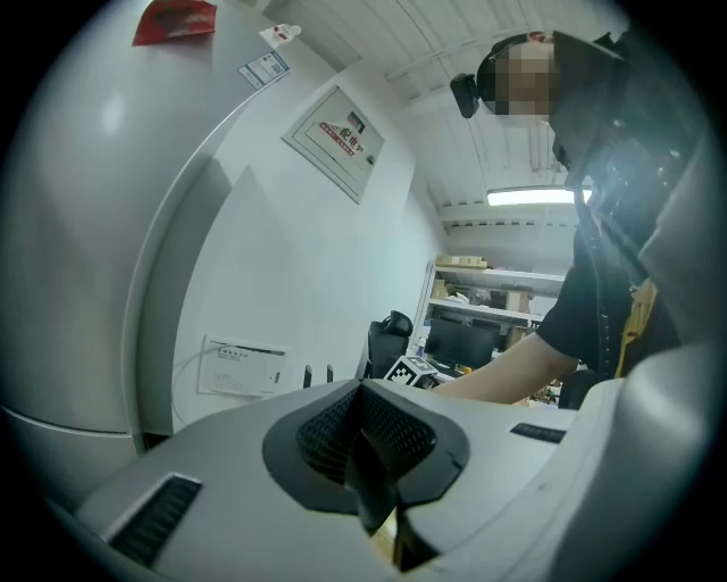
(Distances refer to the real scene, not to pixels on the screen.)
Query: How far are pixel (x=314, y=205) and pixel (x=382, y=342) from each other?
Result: 90.8 cm.
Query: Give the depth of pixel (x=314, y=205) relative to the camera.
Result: 66.3 cm.
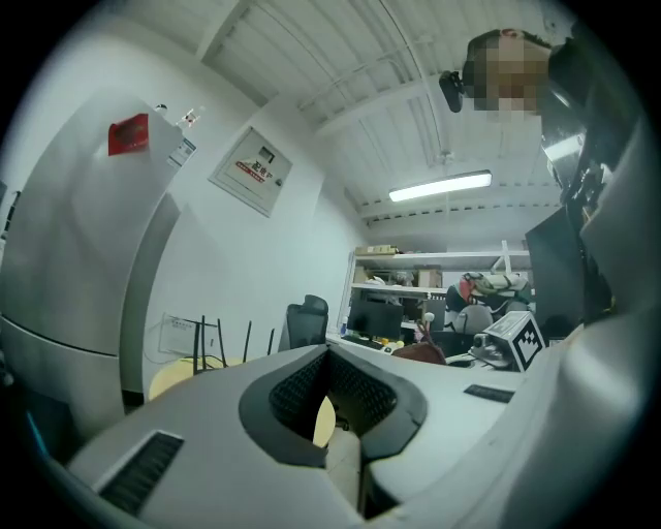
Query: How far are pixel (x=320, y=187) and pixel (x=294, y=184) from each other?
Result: 35.4 cm.
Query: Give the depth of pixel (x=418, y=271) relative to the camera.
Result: 201.3 cm.
